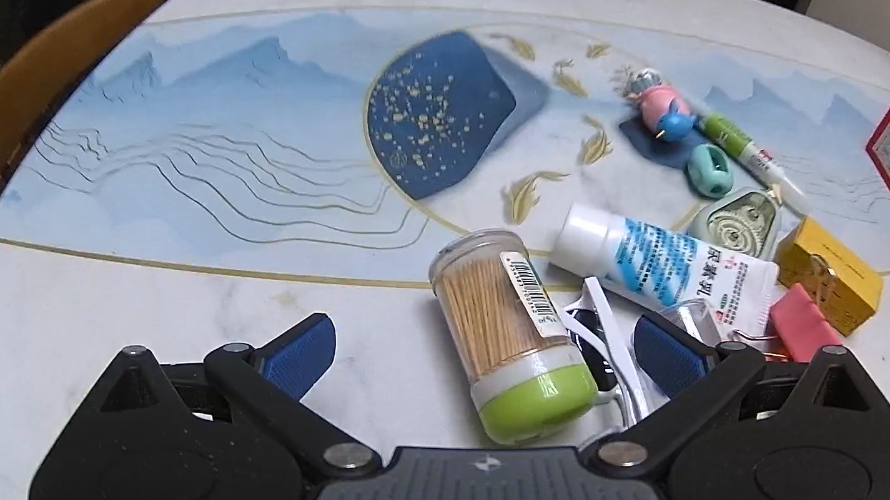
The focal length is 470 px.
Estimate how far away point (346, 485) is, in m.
0.05
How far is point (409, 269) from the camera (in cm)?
23.2
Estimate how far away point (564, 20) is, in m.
0.42
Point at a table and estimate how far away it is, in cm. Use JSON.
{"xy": [178, 289], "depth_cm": 20.7}
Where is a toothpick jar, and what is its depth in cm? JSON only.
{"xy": [513, 339], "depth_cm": 16.4}
